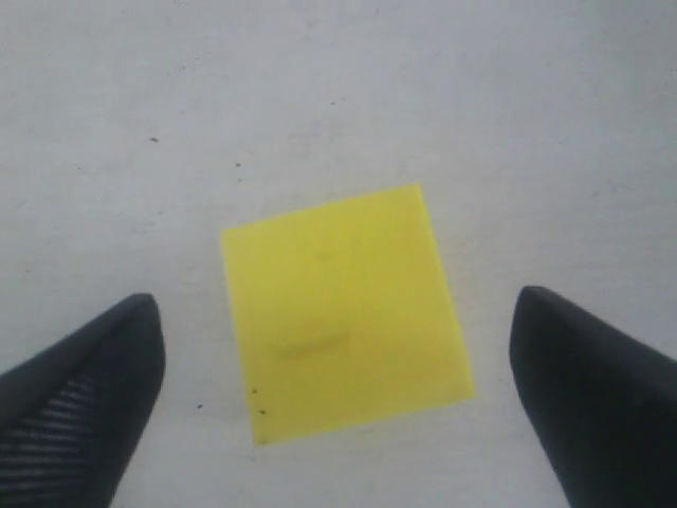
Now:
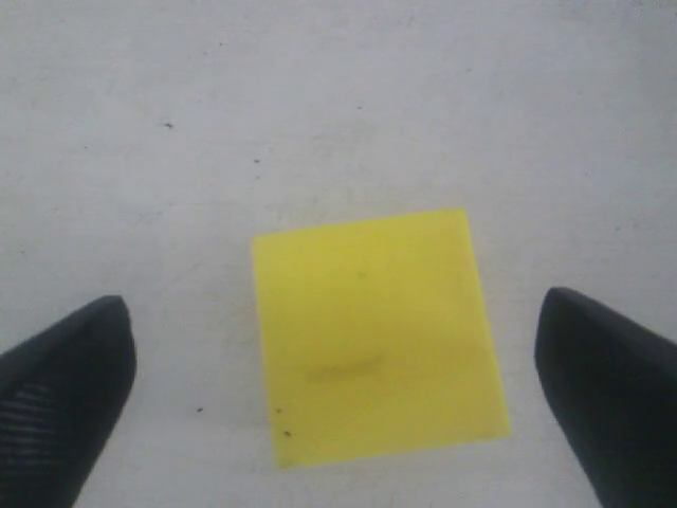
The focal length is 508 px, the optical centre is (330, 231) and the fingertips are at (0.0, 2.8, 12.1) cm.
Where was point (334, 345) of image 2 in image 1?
[302, 325]
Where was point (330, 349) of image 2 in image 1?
[299, 329]
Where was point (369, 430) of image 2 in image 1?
[339, 402]
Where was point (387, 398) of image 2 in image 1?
[355, 371]
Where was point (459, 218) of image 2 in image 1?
[414, 192]
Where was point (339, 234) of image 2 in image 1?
[302, 220]
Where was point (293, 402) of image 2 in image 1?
[266, 382]
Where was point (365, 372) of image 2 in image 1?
[332, 348]
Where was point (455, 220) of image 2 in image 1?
[410, 195]
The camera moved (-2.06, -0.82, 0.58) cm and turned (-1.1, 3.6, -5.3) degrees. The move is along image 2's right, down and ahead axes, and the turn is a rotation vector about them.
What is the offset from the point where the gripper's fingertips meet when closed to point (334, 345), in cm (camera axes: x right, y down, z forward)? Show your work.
In image 1: (302, 325)
Lens distortion: small
Corrected for the turn = (302, 325) rotated by (1.1, -3.6, 5.3) degrees = (262, 311)
Parallax in x = 262 - 334 = -72 px
Pixels from centre = 262 - 330 = -68 px
Depth = (focal length * move right - pixels from centre * move ahead) / parallax = (508 * (-2.06) - (-68) * 0.58) / (-72) = (-1046.48 - (-39.44)) / (-72) = -1007.04 / (-72) = 14.0 cm
Right of the camera = (x - centre x) * depth / focal length = (334 - 330) * 14.0 / 508 = 0.1 cm
Down from the camera = (y - centre y) * depth / focal length = (345 - 231) * 14.0 / 508 = 3.1 cm
From the fingertips = (right, down, depth) - fingertips = (0.1, 3.1, 14.0) - (0.0, 2.8, 12.1) = (0.1, 0.3, 1.9) cm
Would closing now pinch that exact spot? no
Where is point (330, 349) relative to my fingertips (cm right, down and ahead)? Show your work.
In image 1: (299, 329)
Lens distortion: small
Corrected for the turn = (299, 329) rotated by (1.1, -3.6, 5.3) degrees = (258, 315)
Parallax in x = 258 - 330 = -72 px
Pixels from centre = 258 - 330 = -72 px
Depth = (focal length * move right - pixels from centre * move ahead) / parallax = (508 * (-2.06) - (-72) * 0.58) / (-72) = (-1046.48 - (-41.76)) / (-72) = -1004.72 / (-72) = 14.0 cm
Right of the camera = (x - centre x) * depth / focal length = (330 - 330) * 14.0 / 508 = 0.0 cm
Down from the camera = (y - centre y) * depth / focal length = (349 - 231) * 14.0 / 508 = 3.3 cm
From the fingertips = (right, down, depth) - fingertips = (0.0, 3.3, 14.0) - (0.0, 2.8, 12.1) = (0.0, 0.5, 1.9) cm
Would closing now pinch that exact spot? no
